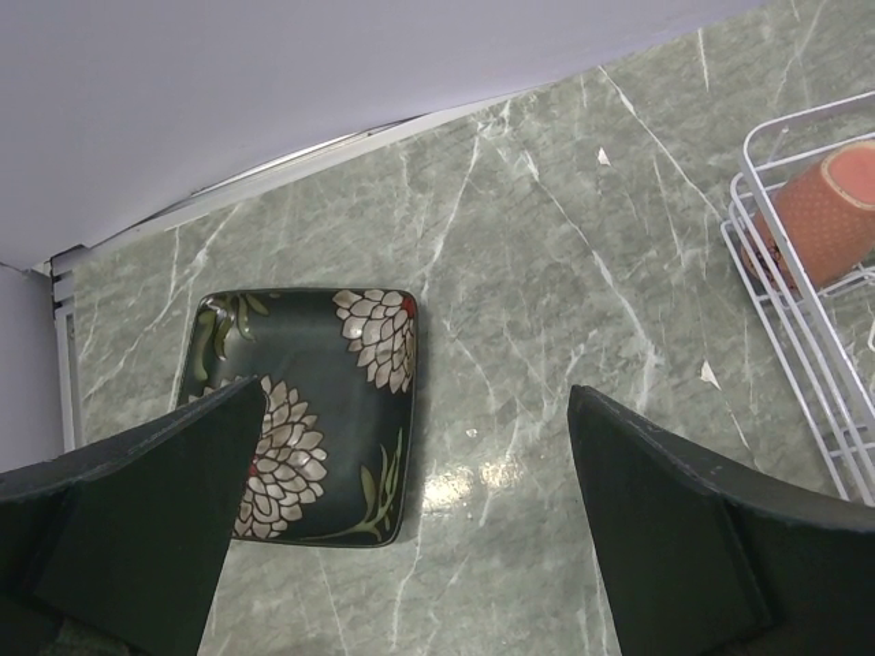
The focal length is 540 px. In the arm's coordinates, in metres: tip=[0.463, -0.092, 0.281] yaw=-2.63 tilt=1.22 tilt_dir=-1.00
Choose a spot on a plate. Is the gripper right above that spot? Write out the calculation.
Plate: pixel (308, 410)
Spot straight below the gripper: (490, 473)
Error right in the image ≈ -0.141 m
Error up in the image ≈ 0.048 m
Image right, in the arm's axes = (cos(yaw), sin(yaw)) = (cos(-2.63), sin(-2.63)) = (-0.872, -0.490)
Image up, in the arm's axes = (-sin(yaw), cos(yaw)) = (0.490, -0.872)
Move = error right * image right + error up * image up = -0.141 * (-0.872, -0.490) + 0.048 * (0.490, -0.872) = (0.146, 0.027) m
Goal = tip + move = (0.463, -0.092) + (0.146, 0.027) = (0.609, -0.065) m
Distance to move = sqrt(0.146^2 + 0.027^2) = 0.148 m
Lined up (within 0.02 m)? 0.148 >= 0.02, so no
